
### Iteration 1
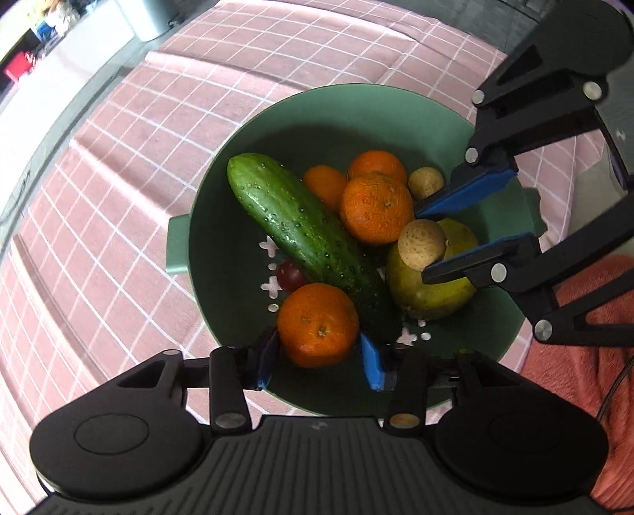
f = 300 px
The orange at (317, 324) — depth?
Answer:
~14.3 cm.
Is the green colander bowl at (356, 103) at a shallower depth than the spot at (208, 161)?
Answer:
Yes.
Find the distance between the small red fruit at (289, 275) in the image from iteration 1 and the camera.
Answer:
~19.7 cm.
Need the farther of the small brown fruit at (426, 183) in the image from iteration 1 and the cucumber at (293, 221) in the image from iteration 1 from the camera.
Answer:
The small brown fruit.

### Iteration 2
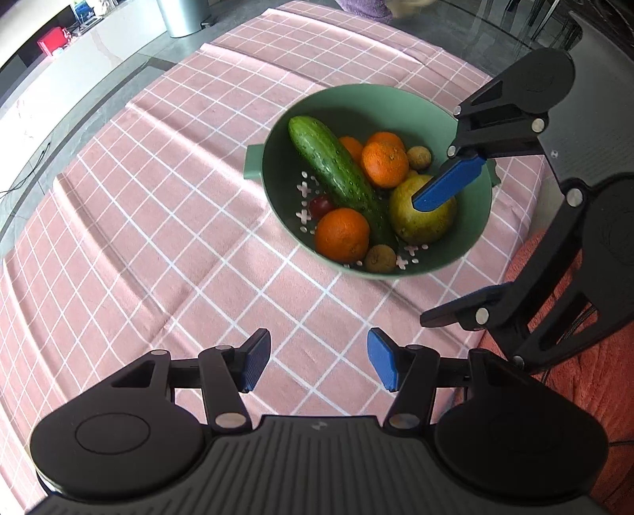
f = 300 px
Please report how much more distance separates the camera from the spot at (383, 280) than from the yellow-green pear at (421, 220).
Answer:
~3.9 cm.
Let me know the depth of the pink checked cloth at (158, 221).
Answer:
~29.4 cm.
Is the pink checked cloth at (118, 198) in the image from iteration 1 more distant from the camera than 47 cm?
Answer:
No.
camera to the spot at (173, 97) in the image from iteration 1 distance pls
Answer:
~27.6 cm.
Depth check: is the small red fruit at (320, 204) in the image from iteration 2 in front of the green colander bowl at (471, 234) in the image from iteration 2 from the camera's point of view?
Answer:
No.
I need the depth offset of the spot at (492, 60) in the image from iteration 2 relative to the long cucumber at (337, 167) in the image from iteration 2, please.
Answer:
~80.9 cm.
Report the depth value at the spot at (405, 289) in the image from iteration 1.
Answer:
~16.9 cm.
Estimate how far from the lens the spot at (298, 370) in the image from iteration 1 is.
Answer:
~15.4 cm.
